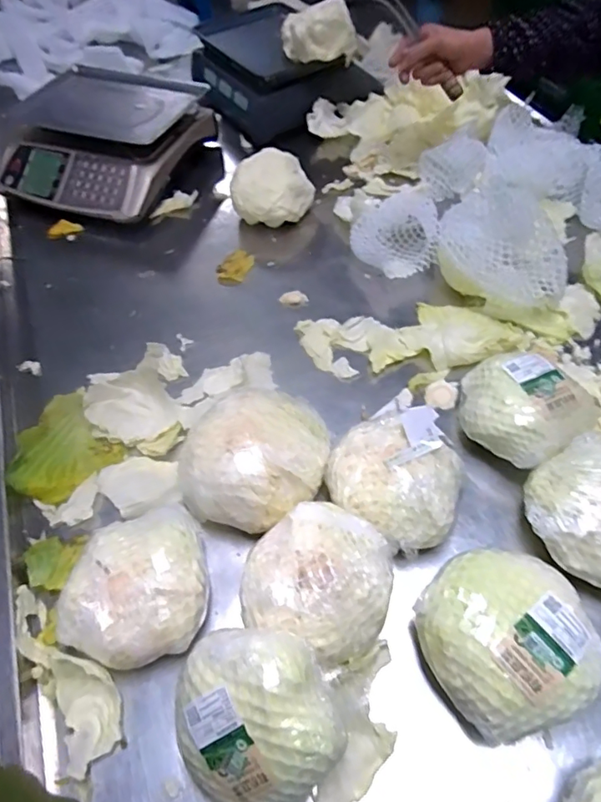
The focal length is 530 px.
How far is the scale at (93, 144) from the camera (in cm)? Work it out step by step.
Opposite edges: (13, 106), (213, 138)
True span ≈ 41.0 cm
Apparent span = √((213 - 13)² + (138 - 106)²) = 203 px
Distance from the camera = focal length · true span / apparent span = 530 · 41.0 / 203 = 107.0 cm
